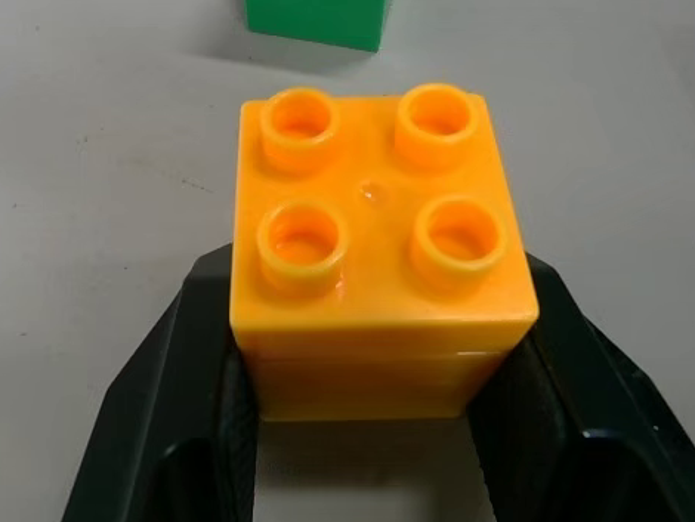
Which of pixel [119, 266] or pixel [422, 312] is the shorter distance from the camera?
pixel [422, 312]

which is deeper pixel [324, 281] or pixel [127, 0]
pixel [127, 0]

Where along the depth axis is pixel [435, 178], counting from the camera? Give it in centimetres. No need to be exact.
7

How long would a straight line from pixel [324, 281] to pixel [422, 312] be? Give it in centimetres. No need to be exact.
1

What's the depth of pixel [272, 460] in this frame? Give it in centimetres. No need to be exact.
8

